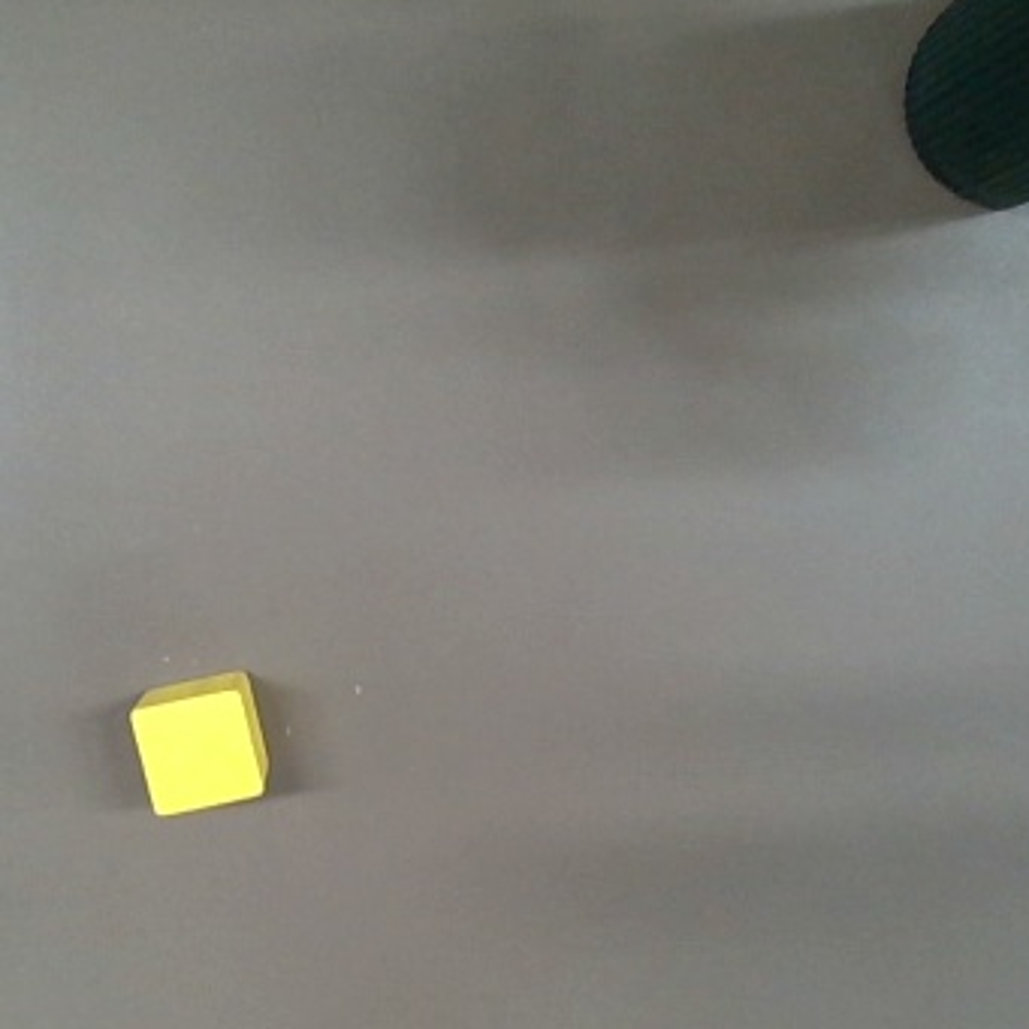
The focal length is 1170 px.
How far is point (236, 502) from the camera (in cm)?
54.0
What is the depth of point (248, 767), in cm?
50.8
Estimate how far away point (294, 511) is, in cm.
54.1
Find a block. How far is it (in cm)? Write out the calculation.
Location: (200, 749)
Edges: (139, 757), (263, 732)
Size in pixels = √((263 - 139)² + (757 - 732)²) = 126 px
Physical size ≈ 5.5 cm
Distance from the camera = focal length · physical size / size in pixels = 1170 · 5.5 / 126 = 51.1 cm
